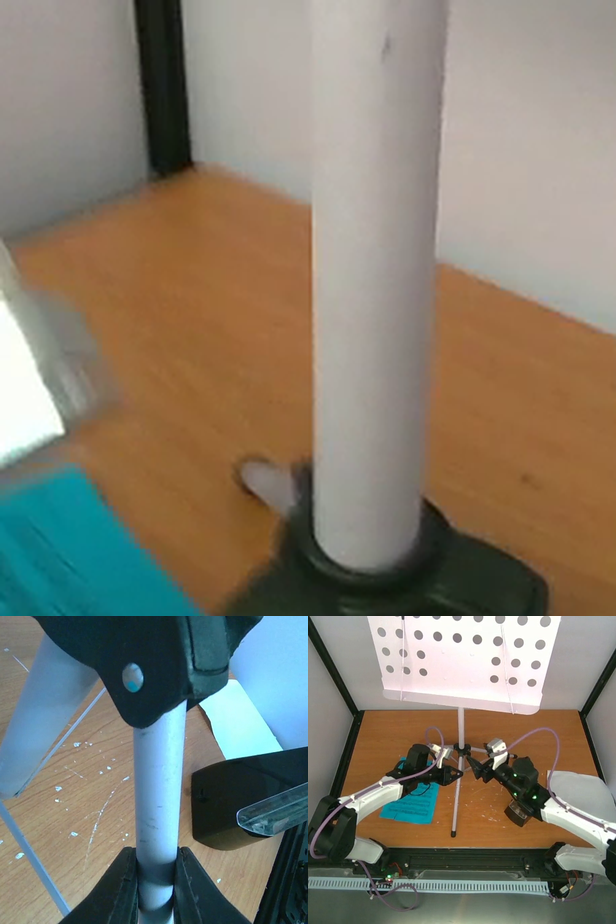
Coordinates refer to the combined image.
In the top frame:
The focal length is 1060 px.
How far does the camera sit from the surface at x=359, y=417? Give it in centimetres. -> approx. 17.2cm
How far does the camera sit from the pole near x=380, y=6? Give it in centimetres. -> approx. 13.4cm
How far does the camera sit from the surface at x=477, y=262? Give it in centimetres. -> approx. 70.7cm
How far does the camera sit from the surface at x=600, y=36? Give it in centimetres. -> approx. 57.6cm
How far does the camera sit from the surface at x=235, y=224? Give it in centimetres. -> approx. 76.9cm
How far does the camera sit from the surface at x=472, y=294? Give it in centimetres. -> approx. 68.4cm
